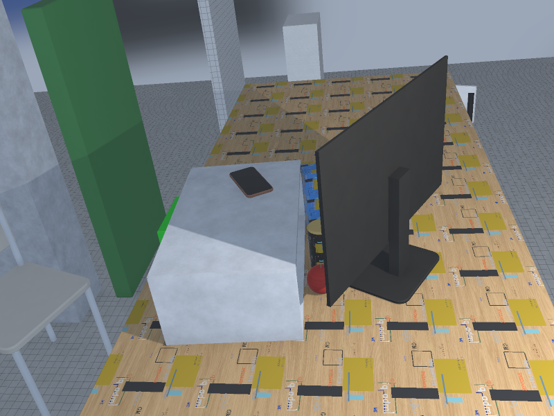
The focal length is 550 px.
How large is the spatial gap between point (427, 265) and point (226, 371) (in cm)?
56.1

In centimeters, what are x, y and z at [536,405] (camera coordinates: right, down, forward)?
(47.4, 36.0, 101.4)

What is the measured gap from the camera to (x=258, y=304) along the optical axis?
1.171 meters

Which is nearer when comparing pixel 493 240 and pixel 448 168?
pixel 493 240

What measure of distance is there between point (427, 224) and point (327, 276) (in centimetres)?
55.0

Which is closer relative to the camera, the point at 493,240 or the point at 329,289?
the point at 329,289

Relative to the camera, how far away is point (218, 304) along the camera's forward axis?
1.179m

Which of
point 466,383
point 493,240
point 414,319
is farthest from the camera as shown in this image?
point 493,240

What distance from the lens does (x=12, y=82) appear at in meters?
2.294

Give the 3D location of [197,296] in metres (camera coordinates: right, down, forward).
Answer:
(-0.167, 0.186, 1.170)

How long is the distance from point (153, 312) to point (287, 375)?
0.398m

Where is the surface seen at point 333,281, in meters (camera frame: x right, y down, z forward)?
(0.115, 0.149, 1.130)

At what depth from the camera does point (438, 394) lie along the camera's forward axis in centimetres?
105.8

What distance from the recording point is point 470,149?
190.2 cm

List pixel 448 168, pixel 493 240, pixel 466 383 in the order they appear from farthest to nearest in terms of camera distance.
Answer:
pixel 448 168
pixel 493 240
pixel 466 383

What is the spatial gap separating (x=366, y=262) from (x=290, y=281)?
0.674 ft

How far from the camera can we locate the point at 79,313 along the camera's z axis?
277.8cm

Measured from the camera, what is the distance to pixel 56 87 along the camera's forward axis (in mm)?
2331

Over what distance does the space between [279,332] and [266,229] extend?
232 millimetres

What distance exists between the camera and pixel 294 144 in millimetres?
2090

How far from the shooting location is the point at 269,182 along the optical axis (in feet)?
4.788

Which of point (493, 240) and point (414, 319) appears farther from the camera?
point (493, 240)

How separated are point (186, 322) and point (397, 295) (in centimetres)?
48.9
